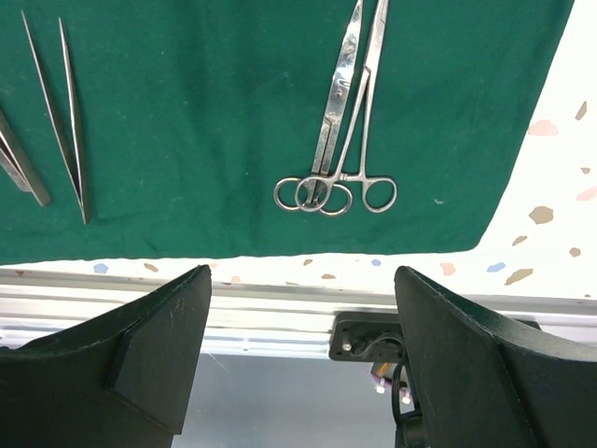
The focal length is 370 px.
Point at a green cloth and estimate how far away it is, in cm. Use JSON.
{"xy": [203, 93], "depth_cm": 20.8}
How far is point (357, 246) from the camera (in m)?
0.282
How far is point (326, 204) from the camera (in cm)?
26.0
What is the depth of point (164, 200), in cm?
25.4
